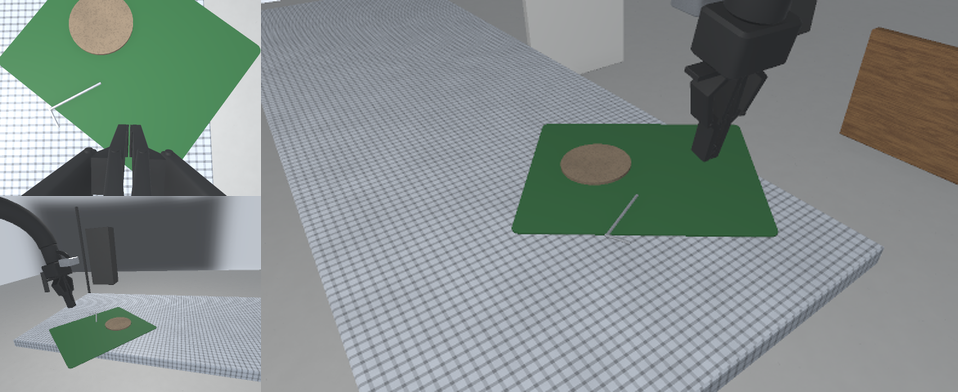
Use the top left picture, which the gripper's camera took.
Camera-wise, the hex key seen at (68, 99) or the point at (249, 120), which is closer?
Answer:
Closer: the hex key seen at (68, 99)
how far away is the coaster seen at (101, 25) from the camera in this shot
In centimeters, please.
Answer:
It's about 23.2 cm away.
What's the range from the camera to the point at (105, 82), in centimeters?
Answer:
Maybe 23.0 cm.
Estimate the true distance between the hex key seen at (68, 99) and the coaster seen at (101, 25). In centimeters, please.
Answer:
roughly 12.0 cm
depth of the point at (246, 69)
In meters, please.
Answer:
Estimated at 0.229 m.
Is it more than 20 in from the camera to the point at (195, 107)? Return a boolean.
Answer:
false
